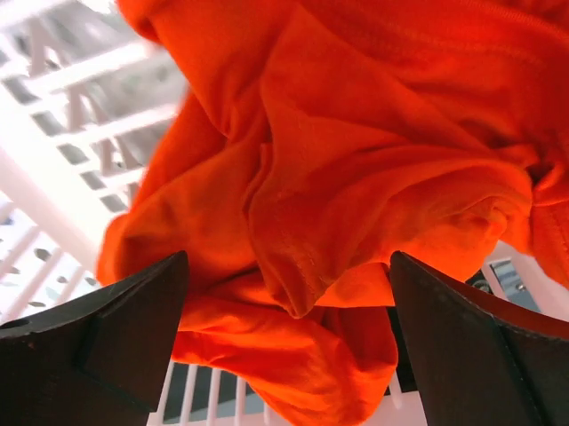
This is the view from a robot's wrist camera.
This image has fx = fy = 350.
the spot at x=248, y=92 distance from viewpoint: 13 centimetres
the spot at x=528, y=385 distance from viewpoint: 6 centimetres
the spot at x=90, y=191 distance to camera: 22 centimetres
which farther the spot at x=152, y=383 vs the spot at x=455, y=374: The spot at x=152, y=383
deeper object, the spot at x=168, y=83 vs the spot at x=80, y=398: The spot at x=168, y=83
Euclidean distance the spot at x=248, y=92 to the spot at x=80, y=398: 11 centimetres
